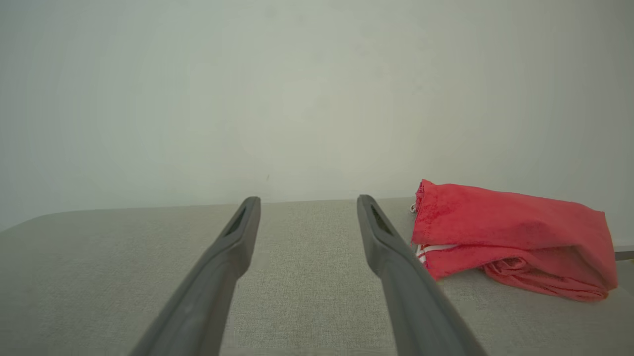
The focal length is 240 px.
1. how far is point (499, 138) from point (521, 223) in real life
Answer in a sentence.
The actual distance between point (521, 223) and point (499, 138) is close to 18.1 in.
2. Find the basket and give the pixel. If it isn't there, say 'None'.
None
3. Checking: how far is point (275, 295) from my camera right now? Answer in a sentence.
Point (275, 295) sits 10.4 in from the camera.
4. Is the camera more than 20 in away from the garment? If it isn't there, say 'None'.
No.
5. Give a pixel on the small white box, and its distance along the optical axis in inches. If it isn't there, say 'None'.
None
